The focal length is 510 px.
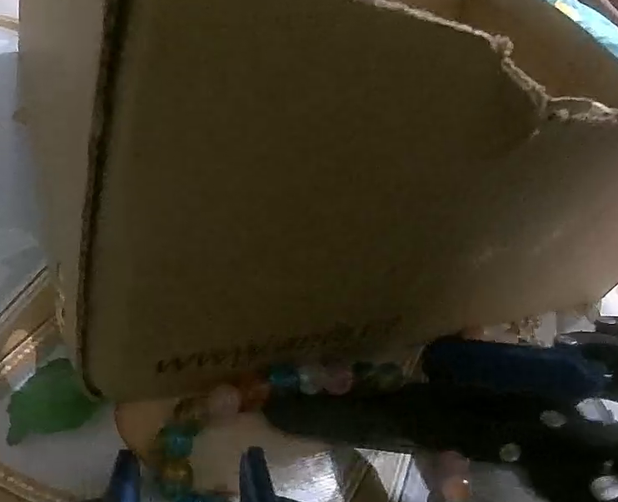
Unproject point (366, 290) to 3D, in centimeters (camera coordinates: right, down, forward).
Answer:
(1.4, 1.0, 12.9)

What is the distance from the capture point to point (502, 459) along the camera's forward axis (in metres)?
0.110

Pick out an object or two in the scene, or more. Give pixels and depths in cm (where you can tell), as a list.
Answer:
- beaded bracelet (178,467)
- cardboard box (320,161): 8.5 cm

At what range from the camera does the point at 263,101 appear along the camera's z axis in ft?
0.231

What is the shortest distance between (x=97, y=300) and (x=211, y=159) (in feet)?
0.127

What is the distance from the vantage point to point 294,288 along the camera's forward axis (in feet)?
0.375

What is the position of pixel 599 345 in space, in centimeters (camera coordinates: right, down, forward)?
(9.6, 2.5, 14.5)

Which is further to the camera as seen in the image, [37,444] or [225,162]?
[37,444]

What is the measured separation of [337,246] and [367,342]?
0.058m

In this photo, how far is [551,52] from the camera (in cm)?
29.2

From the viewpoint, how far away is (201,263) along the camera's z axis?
0.307ft

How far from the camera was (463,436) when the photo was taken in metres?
0.118

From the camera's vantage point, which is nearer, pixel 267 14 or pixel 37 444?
pixel 267 14

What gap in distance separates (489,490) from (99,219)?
0.155m

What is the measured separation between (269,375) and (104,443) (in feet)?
0.166

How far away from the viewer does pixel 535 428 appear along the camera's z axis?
0.110m

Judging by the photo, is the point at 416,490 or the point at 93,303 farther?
the point at 416,490

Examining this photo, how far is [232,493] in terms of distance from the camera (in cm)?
12.4
